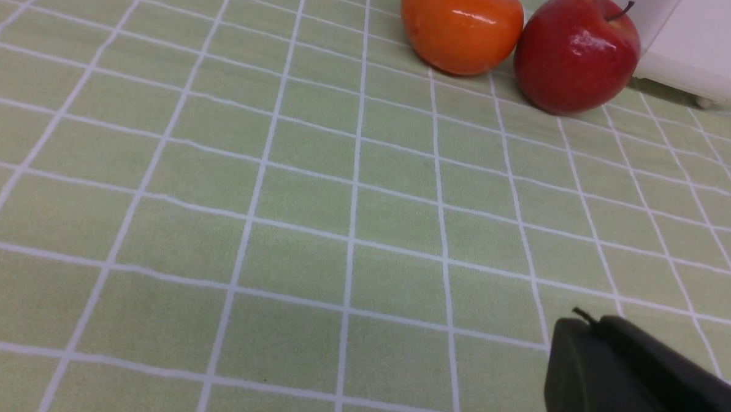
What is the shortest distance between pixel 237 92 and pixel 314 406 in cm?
17.9

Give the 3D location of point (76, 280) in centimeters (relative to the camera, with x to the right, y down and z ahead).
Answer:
(-10.5, 2.7, 20.5)

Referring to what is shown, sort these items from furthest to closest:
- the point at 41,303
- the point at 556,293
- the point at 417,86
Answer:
1. the point at 417,86
2. the point at 556,293
3. the point at 41,303

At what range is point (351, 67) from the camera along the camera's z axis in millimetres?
352

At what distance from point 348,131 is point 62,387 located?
0.184 meters

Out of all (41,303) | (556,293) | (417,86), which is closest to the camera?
(41,303)

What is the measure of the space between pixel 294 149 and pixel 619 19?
220mm

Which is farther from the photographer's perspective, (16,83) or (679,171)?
(679,171)

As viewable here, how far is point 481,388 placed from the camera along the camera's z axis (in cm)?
21.8

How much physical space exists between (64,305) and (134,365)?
3.4 centimetres

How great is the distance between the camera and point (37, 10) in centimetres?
31.0

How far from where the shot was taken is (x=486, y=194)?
302mm

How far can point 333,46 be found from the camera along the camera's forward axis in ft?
1.196

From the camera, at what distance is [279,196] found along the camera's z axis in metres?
0.260

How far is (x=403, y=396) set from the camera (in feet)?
0.678

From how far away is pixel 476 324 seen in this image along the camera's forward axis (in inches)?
9.38

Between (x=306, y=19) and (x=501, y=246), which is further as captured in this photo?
(x=306, y=19)

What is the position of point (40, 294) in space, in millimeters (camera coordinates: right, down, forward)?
(-114, 31, 197)

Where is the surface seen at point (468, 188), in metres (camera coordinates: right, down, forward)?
(0.056, -0.010, 0.302)

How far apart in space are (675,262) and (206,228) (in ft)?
0.827

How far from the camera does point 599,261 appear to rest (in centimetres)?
29.1

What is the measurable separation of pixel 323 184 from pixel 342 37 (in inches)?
5.75
